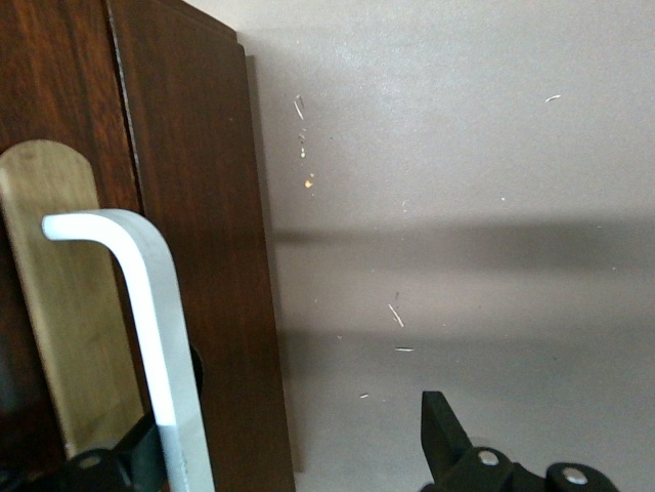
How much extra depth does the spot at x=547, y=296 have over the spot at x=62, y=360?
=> 10.2 cm
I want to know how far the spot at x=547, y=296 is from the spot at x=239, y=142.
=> 19.7 cm
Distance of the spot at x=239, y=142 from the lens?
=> 22.8 cm
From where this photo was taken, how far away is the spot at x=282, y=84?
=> 24.0 cm
